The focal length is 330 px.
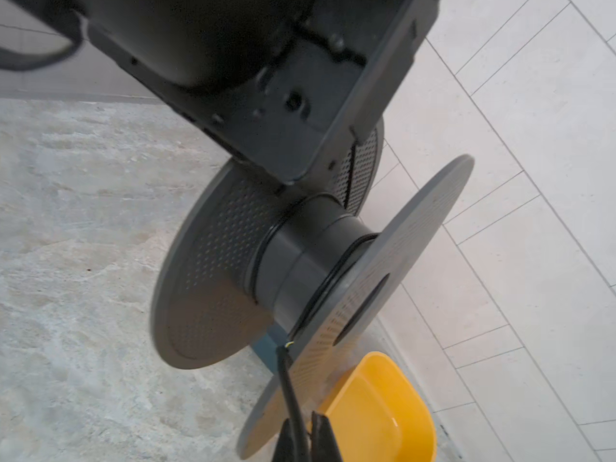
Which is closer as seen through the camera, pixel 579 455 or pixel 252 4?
pixel 252 4

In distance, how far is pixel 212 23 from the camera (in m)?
0.069

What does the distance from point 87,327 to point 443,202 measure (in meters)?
0.374

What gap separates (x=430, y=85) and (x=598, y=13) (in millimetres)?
191

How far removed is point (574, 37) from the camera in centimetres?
39.8

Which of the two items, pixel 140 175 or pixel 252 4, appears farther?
pixel 140 175

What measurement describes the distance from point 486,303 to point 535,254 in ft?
0.336

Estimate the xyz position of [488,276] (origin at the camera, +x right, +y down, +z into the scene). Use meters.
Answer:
(0.283, 0.069, 0.508)

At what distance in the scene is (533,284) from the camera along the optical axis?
470 mm

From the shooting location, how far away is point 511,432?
0.529 meters

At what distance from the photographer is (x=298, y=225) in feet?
0.593

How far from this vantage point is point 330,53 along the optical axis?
0.270ft

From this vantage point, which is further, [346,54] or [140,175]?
[140,175]

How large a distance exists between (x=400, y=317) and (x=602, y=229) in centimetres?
32.7

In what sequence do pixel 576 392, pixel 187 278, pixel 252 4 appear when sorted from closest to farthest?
pixel 252 4 → pixel 187 278 → pixel 576 392

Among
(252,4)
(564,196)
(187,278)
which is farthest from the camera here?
(564,196)

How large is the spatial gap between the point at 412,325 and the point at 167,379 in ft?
1.425

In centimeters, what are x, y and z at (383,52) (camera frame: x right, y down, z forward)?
(1.8, -3.9, 7.9)

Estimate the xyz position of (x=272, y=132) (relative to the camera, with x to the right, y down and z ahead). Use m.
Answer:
(-0.009, -0.023, 0.085)

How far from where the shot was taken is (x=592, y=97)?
15.60 inches

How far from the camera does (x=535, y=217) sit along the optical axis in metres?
0.454

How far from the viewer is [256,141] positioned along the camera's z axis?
0.086m

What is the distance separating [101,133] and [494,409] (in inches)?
29.44
